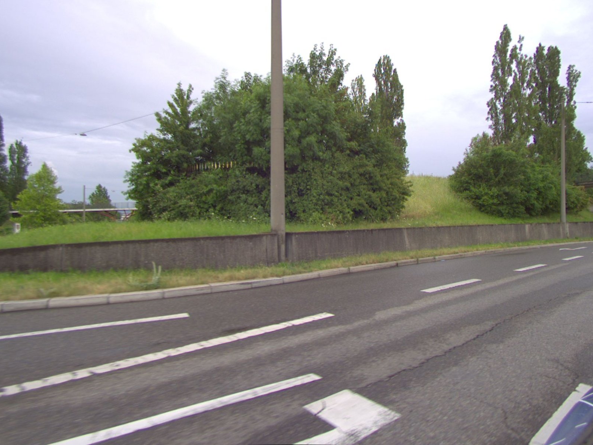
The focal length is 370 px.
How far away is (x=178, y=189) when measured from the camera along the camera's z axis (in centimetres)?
1675

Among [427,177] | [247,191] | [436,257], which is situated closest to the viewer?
[436,257]

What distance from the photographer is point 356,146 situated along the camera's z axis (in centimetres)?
1727

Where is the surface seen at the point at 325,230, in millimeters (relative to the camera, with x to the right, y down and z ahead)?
(980, 253, 12654)

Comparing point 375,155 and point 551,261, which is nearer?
point 551,261

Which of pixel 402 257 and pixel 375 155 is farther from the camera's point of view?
pixel 375 155

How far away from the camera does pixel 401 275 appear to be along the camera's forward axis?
10.5 metres

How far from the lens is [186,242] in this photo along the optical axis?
965cm

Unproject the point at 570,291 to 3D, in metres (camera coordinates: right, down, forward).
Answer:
(6.16, 1.48, 8.32)

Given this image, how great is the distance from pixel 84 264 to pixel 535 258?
1665 centimetres

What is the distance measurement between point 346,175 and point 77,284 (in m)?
11.7

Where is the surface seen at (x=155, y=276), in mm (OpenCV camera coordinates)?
(-3133, 1163, 8192)

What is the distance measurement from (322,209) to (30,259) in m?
10.2

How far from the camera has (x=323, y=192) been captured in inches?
595

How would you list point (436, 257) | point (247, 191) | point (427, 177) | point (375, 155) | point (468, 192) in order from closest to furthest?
point (436, 257) → point (247, 191) → point (375, 155) → point (468, 192) → point (427, 177)

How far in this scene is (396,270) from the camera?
38.6 ft

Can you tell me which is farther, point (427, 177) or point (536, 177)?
point (427, 177)

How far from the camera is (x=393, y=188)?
1828 centimetres

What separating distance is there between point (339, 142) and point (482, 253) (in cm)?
854

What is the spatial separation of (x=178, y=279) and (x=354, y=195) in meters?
10.1

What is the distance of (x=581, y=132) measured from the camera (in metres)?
42.3

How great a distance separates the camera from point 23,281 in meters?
7.86

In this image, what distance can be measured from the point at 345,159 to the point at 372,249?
4758 millimetres
